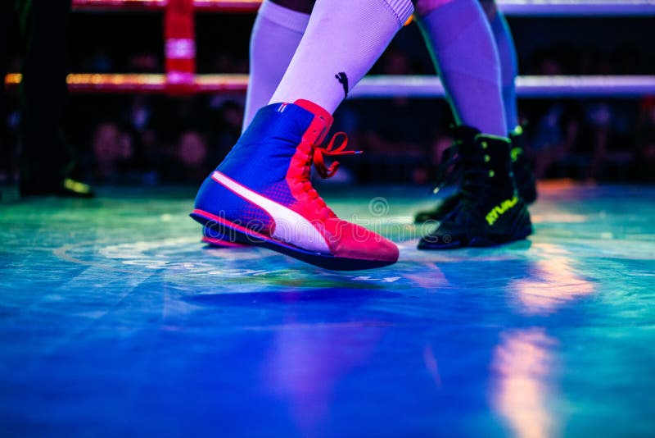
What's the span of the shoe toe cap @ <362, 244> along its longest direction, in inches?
3.6 inches
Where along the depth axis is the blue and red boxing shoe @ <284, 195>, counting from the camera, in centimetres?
151.9 centimetres
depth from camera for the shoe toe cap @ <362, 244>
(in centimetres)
150.9 centimetres
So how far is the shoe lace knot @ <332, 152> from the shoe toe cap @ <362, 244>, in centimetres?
15.1 centimetres
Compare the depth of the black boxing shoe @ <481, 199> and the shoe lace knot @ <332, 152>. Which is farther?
the black boxing shoe
